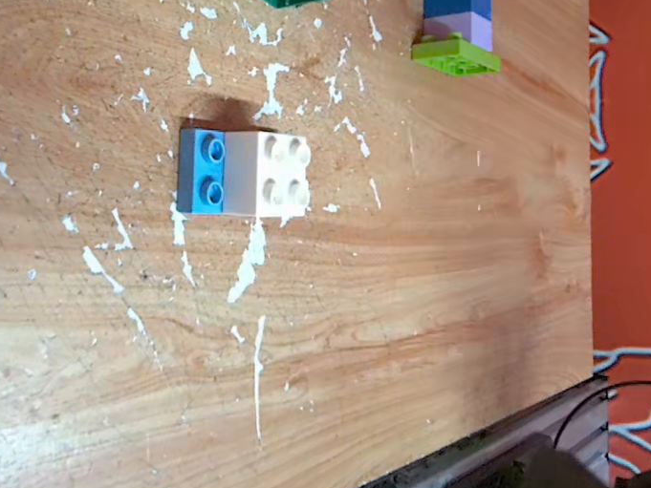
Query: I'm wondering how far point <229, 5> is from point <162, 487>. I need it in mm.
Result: 187
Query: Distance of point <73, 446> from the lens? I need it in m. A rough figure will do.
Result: 0.22
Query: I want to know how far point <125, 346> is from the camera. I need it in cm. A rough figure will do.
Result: 24
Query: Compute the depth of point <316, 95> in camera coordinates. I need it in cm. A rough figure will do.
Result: 33
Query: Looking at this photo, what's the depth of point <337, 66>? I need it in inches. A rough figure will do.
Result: 13
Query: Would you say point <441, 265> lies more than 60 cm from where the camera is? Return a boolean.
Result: false
